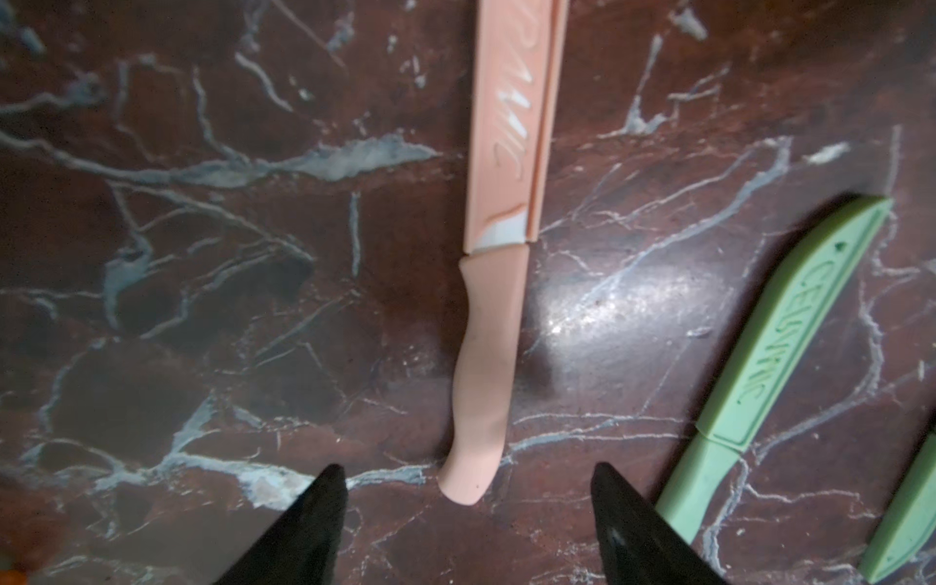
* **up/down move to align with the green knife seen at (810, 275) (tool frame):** Up: 4.7 cm.
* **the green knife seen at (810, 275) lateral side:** Right.
